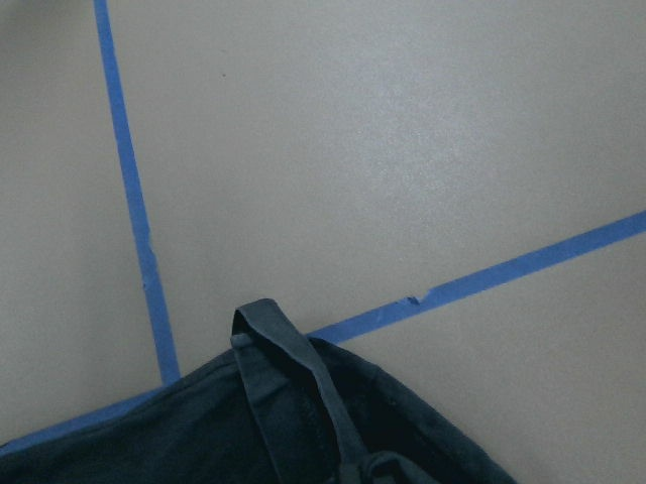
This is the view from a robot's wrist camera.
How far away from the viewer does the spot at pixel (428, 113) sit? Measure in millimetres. 276mm.
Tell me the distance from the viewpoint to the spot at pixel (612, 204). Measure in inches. 9in.
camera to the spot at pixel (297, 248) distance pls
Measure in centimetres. 25cm.
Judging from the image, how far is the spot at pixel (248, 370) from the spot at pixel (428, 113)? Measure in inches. 7in.
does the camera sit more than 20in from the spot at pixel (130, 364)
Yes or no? No.
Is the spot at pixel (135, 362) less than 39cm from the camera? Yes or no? Yes.
